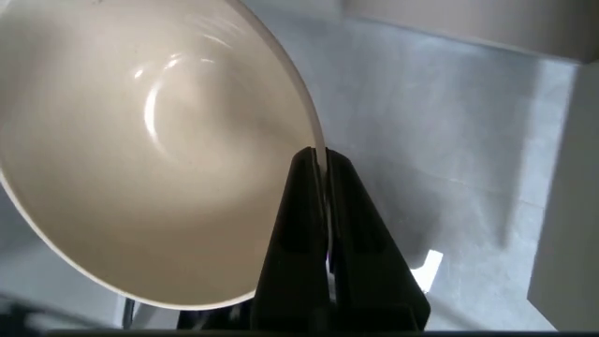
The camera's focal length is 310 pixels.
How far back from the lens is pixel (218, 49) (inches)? 5.3 in
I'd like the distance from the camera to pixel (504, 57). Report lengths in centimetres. 55.4 cm
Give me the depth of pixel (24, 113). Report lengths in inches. 5.4 in
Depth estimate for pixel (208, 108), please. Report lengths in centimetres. 14.8 cm
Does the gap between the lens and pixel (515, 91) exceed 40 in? no
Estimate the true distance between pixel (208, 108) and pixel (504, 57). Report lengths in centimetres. 60.7 cm
